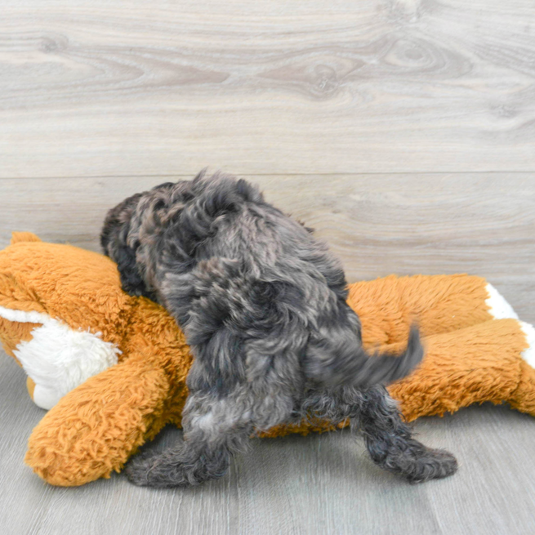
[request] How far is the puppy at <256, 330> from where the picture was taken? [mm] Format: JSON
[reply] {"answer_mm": 617}
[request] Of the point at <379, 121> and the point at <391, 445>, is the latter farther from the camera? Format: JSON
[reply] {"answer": false}
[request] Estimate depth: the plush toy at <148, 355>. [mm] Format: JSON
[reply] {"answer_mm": 734}
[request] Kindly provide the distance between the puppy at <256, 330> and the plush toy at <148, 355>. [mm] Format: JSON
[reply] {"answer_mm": 158}
